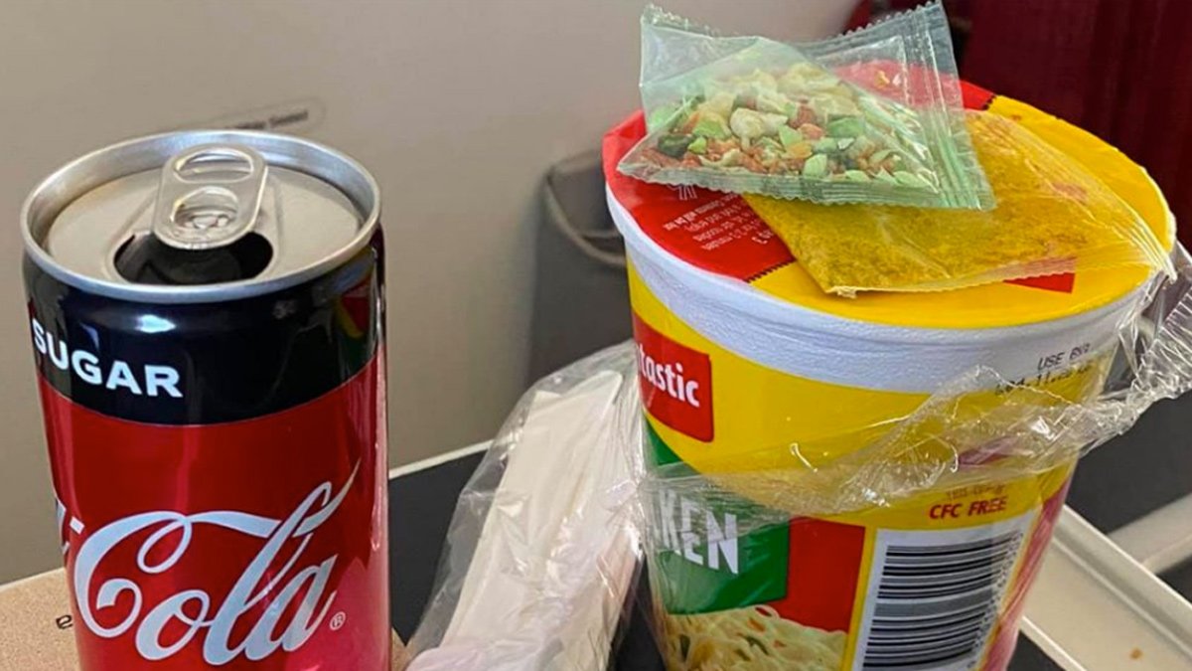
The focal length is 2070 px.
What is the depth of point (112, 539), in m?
0.319
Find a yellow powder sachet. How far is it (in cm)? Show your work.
Location: (970, 241)
Edges: (788, 244), (1131, 212)
Span in pixels = sqrt((1131 - 788)**2 + (244 - 212)**2) = 344 px
Physical span ~ 5.7 cm
Depth = focal length * physical span / span in pixels = 2070 * 5.7 / 344 = 34.3 cm
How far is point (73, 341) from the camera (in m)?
0.301
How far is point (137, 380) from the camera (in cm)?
30.1
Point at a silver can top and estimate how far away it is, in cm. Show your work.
Location: (201, 213)
Edges: (25, 224), (379, 202)
Span in pixels = sqrt((379 - 25)**2 + (224 - 202)**2) = 355 px
Physical span ~ 5.5 cm
Depth = focal length * physical span / span in pixels = 2070 * 5.5 / 355 = 32.1 cm
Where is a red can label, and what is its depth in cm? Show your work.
Location: (227, 535)
Edges: (61, 533), (385, 535)
Span in pixels = sqrt((385 - 61)**2 + (535 - 533)**2) = 324 px
Physical span ~ 5.0 cm
Depth = focal length * physical span / span in pixels = 2070 * 5.0 / 324 = 31.9 cm
